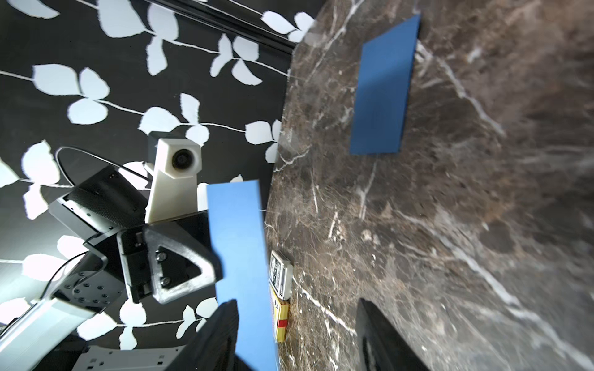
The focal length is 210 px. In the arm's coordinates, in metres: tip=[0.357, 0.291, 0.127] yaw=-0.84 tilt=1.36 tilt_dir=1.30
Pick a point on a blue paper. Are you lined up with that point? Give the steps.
Blue paper: at (388, 53)
Going straight down, the gripper lands at: (464, 312)
Error right in the image ≈ 0.021 m, ignoring height (the point only appears left of the landing spot because of the viewpoint)
Error up in the image ≈ 0.218 m
Image right, in the arm's axes = (cos(yaw), sin(yaw)) = (cos(-0.84), sin(-0.84)) = (0.667, -0.745)
Image up, in the arm's axes = (-sin(yaw), cos(yaw)) = (0.745, 0.667)
Move = error right * image right + error up * image up = 0.021 * (0.667, -0.745) + 0.218 * (0.745, 0.667) = (0.176, 0.130) m
Target = tip + move = (0.357, 0.291) + (0.176, 0.130) = (0.533, 0.421) m
Length of the move = sqrt(0.176^2 + 0.130^2) = 0.219 m
Lined up (within 0.02 m)? 0.219 >= 0.02, so no
